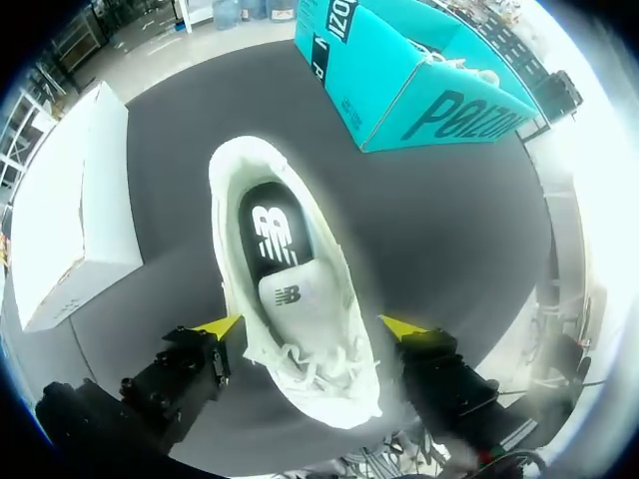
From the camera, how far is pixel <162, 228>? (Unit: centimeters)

20.5

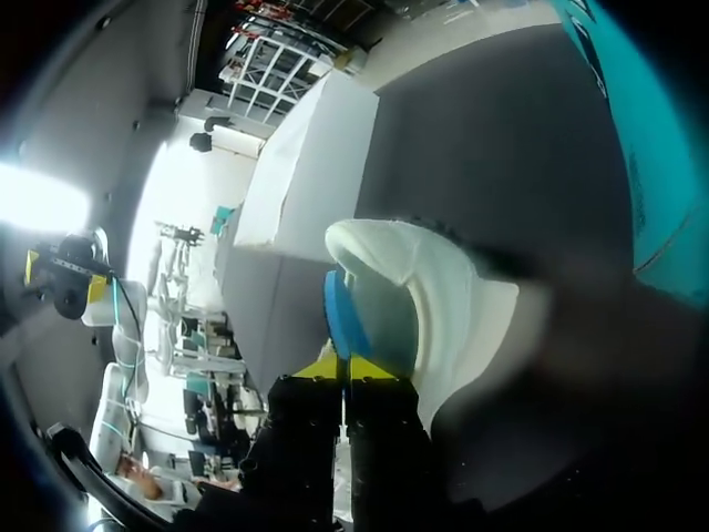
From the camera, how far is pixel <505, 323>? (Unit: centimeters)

13.0

